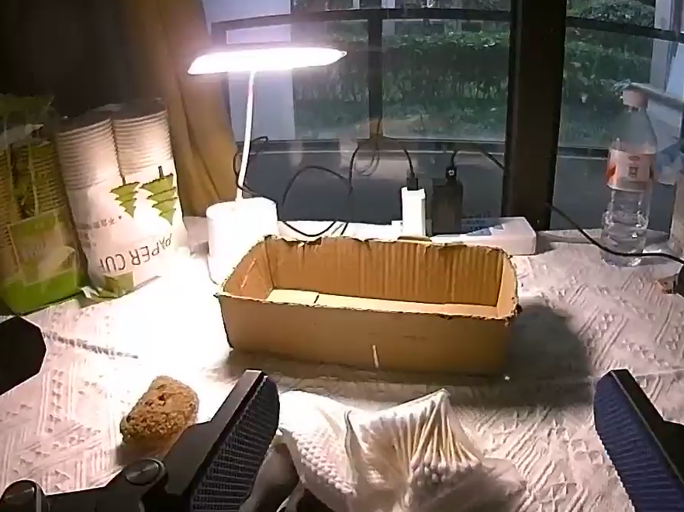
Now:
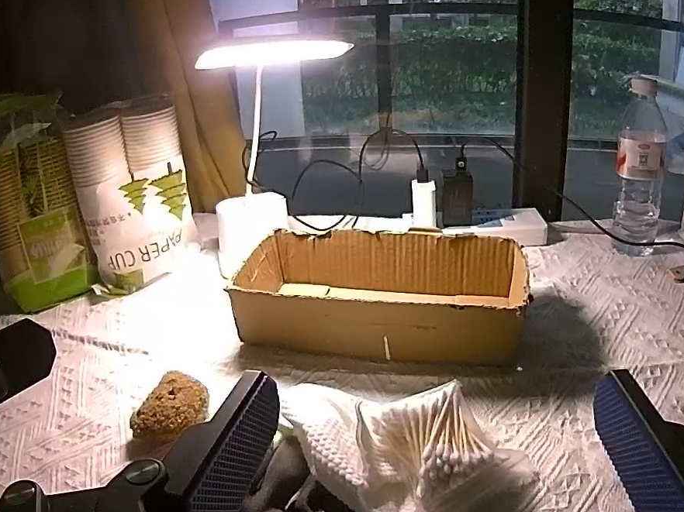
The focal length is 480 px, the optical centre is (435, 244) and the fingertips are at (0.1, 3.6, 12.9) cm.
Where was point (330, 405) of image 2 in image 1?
[319, 413]
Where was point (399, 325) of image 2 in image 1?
[387, 334]
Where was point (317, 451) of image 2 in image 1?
[307, 460]
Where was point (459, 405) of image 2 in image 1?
[447, 414]
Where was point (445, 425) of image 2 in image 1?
[433, 434]
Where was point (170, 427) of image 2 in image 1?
[160, 433]
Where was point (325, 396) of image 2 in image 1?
[314, 405]
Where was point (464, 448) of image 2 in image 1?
[452, 457]
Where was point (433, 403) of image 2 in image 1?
[421, 413]
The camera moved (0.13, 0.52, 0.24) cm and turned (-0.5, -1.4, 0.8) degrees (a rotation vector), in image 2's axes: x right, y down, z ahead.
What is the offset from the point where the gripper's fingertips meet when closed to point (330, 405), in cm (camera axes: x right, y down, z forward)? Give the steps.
Same point in image 1: (319, 413)
Lens distortion: small
Corrected for the turn = (319, 413) rotated by (0.5, 1.4, -0.8) degrees = (334, 409)
Shift in x = 334 - 330 = 4 px, too small to triangulate
Estimated depth ≈ 29.0 cm
Right of the camera ≈ -6.7 cm
Down from the camera ≈ 10.3 cm
Offset = (right, down, depth) - fingertips = (-6.7, 10.3, 29.0) - (0.1, 3.6, 12.9) = (-6.8, 6.7, 16.1) cm
Between the fingers? no
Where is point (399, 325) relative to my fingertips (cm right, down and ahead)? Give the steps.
Same point in image 1: (387, 334)
Lens distortion: small
Corrected for the turn = (387, 334) rotated by (0.5, 1.4, -0.8) degrees = (400, 330)
Shift in y = 330 - 325 = 5 px, too small to triangulate
Estimated depth ≈ 38.4 cm
Right of the camera = (x - centre x) × depth / focal length = (399 - 435) × 38.4 / 480 = -2.9 cm
Down from the camera = (y - centre y) × depth / focal length = (325 - 244) × 38.4 / 480 = 6.5 cm
Offset = (right, down, depth) - fingertips = (-2.9, 6.5, 38.4) - (0.1, 3.6, 12.9) = (-3.0, 2.9, 25.5) cm
Between the fingers? no
